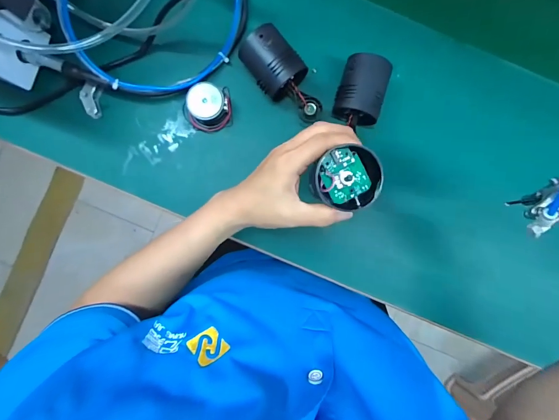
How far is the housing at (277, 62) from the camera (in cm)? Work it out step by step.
Edges: (253, 30), (298, 85)
True span ≈ 8.4 cm
Span in pixels = √((298 − 253)² + (85 − 30)²) = 71 px
Focal length ≈ 330 px
Distance = focal length × true span ÷ span in pixels = 330 × 8.4 ÷ 71 = 39.0 cm
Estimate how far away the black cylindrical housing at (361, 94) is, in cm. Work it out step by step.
Edges: (373, 53), (353, 124)
True span ≈ 8.9 cm
Span in pixels = √((373 − 353)² + (124 − 53)²) = 74 px
Distance = focal length × true span ÷ span in pixels = 330 × 8.9 ÷ 74 = 39.7 cm
